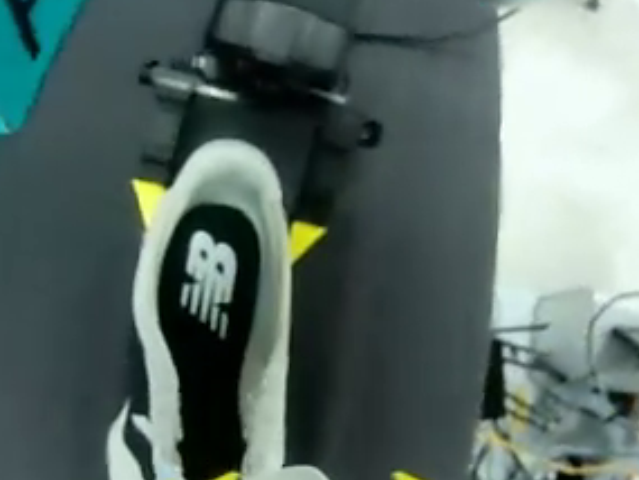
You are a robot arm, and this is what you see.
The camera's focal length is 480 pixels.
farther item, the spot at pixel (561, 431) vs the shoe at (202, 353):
spot at pixel (561, 431)
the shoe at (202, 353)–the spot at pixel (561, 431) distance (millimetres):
1095
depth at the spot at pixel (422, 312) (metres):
0.350
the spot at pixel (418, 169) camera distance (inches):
15.0
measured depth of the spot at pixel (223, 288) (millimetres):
277
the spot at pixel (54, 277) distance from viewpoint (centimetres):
28.9
